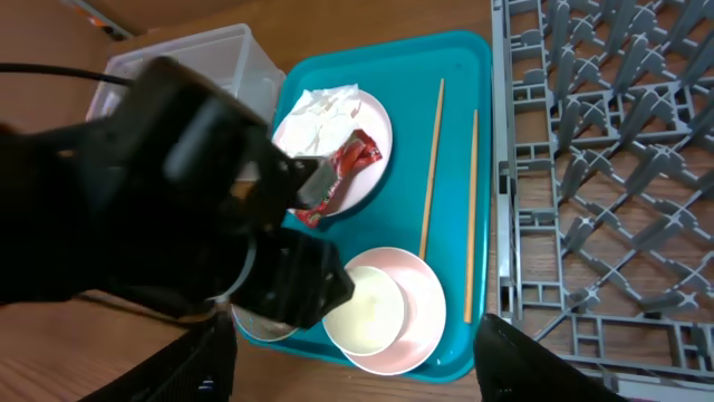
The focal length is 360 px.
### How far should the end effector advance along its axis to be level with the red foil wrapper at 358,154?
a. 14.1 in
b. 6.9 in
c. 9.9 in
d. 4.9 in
a

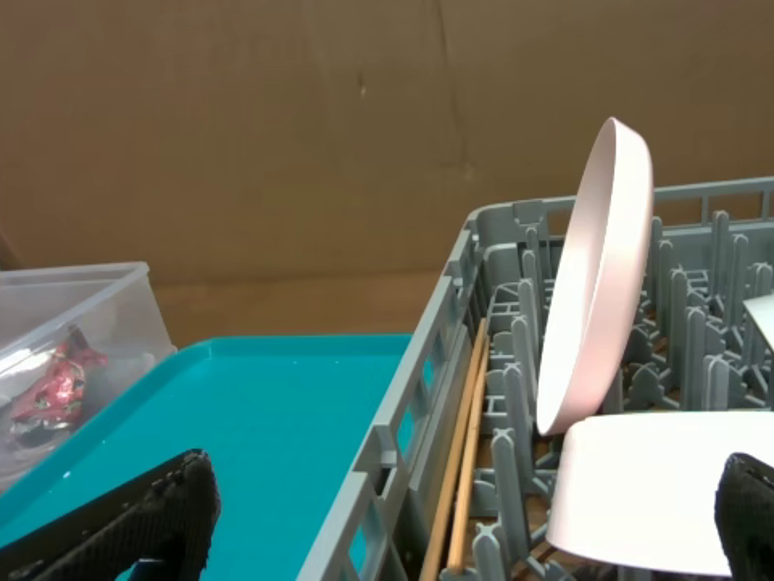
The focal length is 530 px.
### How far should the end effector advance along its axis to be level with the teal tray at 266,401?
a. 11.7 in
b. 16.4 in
a

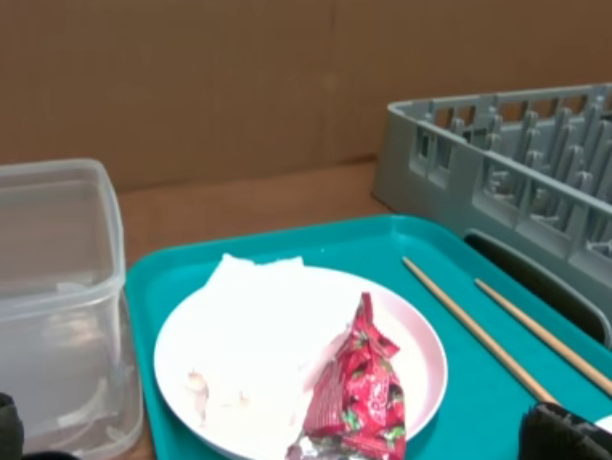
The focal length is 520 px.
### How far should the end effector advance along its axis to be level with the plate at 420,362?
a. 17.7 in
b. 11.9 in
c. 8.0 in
c

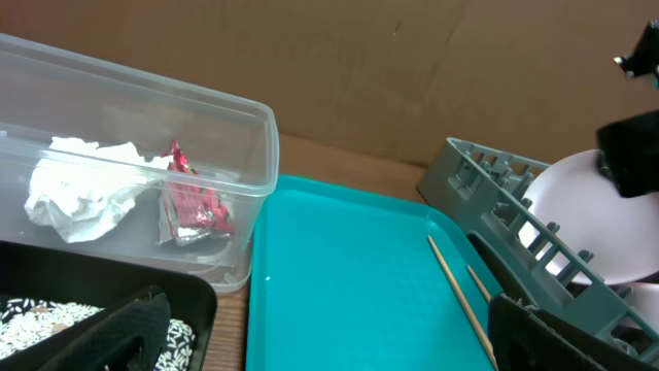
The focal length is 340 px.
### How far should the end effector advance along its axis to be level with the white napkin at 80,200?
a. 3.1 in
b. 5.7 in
b

